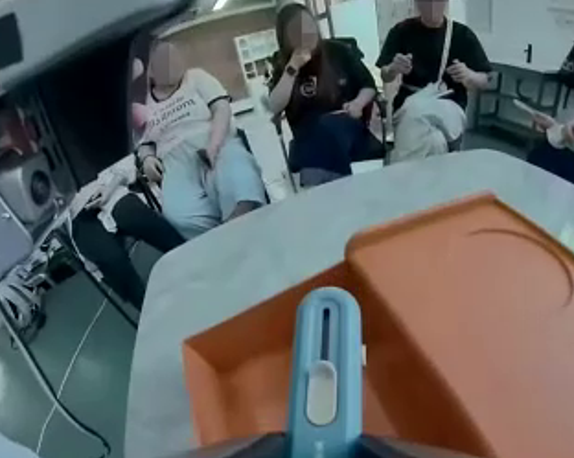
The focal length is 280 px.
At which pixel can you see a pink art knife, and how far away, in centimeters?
not in frame

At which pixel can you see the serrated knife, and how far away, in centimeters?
can't see any serrated knife

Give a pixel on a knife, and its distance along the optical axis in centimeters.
(321, 387), 8.8 cm

